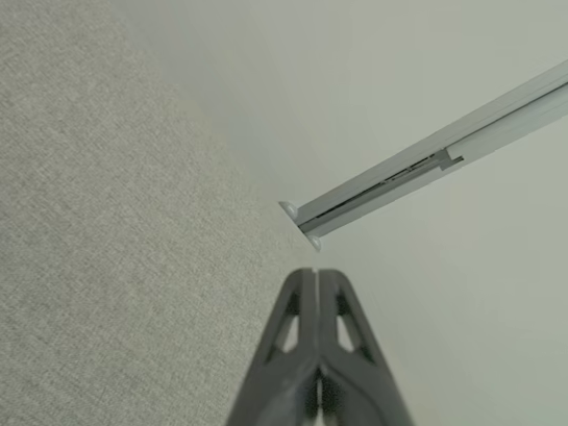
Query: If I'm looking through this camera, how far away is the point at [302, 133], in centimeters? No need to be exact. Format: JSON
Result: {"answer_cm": 78}
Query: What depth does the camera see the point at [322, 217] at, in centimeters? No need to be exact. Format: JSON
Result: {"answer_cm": 86}
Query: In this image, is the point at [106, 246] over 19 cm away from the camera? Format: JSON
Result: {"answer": true}
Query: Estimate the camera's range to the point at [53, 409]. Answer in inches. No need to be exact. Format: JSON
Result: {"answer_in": 7}
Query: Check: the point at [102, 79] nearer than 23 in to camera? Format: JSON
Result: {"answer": true}
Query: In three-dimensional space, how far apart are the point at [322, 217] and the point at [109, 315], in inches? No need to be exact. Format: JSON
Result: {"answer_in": 25}
